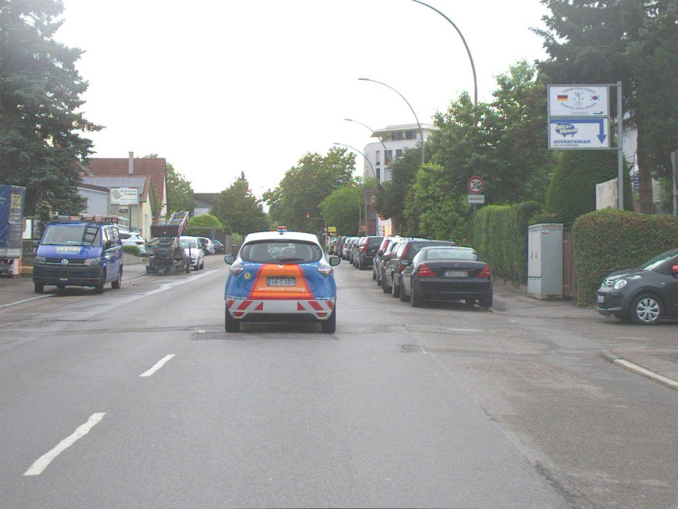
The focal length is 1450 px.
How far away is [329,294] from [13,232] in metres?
23.9

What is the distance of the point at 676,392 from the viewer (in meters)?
14.7

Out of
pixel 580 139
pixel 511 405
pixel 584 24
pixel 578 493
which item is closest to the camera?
pixel 578 493

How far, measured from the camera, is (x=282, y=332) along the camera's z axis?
21.8 m

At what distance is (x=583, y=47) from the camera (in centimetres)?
3711

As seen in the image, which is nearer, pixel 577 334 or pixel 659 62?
pixel 577 334

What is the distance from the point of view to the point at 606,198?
3441cm

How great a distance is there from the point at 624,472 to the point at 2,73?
149 ft

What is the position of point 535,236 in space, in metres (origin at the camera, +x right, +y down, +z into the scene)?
(5.16, -0.48, 38.16)

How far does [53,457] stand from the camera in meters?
9.80

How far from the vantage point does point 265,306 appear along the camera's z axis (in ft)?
69.8

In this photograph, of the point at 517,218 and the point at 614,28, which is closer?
the point at 614,28

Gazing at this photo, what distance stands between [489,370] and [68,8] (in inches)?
1514

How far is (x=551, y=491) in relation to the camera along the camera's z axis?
28.5ft

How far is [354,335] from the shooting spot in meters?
22.1

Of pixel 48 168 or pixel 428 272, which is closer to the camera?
pixel 428 272

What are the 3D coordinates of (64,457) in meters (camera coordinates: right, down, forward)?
(-1.87, 1.37, 9.89)

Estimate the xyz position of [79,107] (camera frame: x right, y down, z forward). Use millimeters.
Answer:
(-9074, -5087, 50668)

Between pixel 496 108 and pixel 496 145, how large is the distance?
189cm

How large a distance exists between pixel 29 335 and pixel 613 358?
9.24 meters

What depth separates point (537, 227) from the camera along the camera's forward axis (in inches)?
1499

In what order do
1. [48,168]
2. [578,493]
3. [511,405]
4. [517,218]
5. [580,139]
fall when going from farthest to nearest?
1. [48,168]
2. [517,218]
3. [580,139]
4. [511,405]
5. [578,493]

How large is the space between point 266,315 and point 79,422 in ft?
31.2
